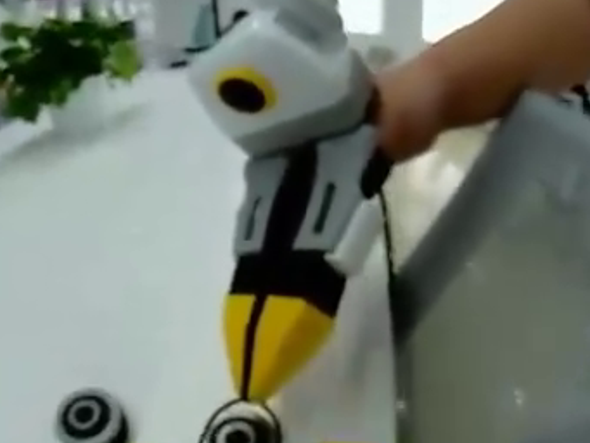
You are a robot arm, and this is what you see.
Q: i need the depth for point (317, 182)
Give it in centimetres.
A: About 16.9 centimetres
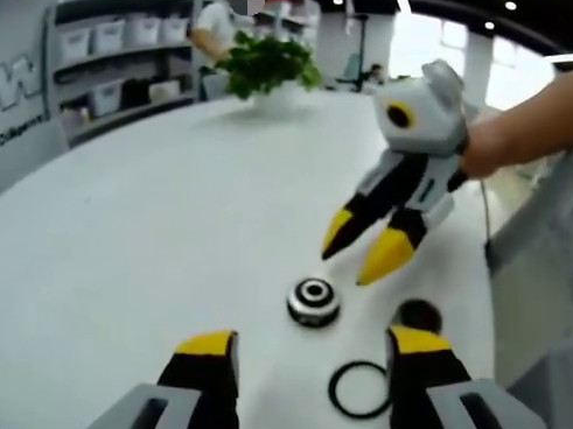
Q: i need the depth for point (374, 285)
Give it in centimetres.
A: About 21.1 centimetres
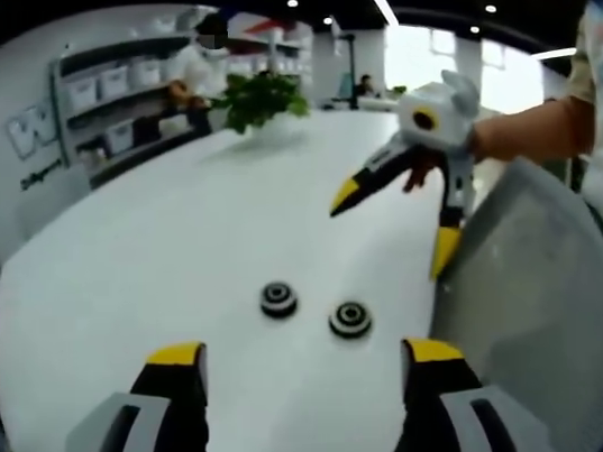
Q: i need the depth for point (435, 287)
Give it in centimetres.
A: About 26.5 centimetres
